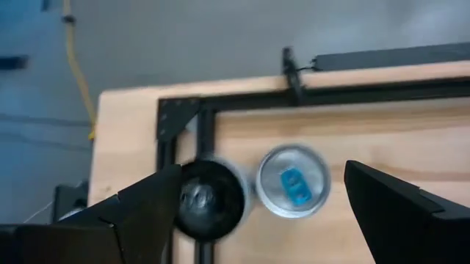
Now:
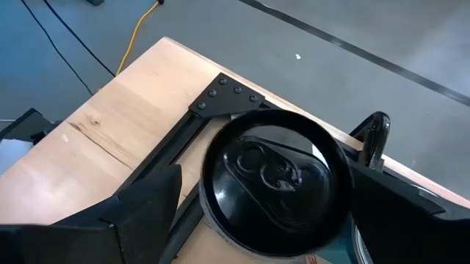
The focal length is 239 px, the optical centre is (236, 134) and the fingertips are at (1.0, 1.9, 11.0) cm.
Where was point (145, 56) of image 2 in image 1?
[101, 119]
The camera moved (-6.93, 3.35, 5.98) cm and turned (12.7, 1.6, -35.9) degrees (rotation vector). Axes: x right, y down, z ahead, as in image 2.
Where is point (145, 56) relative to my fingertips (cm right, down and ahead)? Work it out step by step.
Same point in image 1: (101, 119)
Lens distortion: small
With the camera's turn undone = (101, 119) rotated by (-12.7, -1.6, 35.9) degrees = (115, 91)
Shift in y = 91 - 56 = 35 px
Pixels from centre = 91 - 134 = -43 px
Depth = (focal length × move down - pixels from centre × move ahead) / shift = (239 × 3.35 - (-43) × 5.98) / 35 = (800.65 - (-257.14)) / 35 = 1057.79 / 35 = 30.2 cm
Right of the camera ≈ -11.7 cm
Down from the camera ≈ -9.9 cm
From the fingertips = (right, down, depth) - fingertips = (-11.7, -9.9, 30.2) - (1.0, 1.9, 11.0) = (-12.7, -11.8, 19.2) cm
Would the fingertips close on that exact spot? no
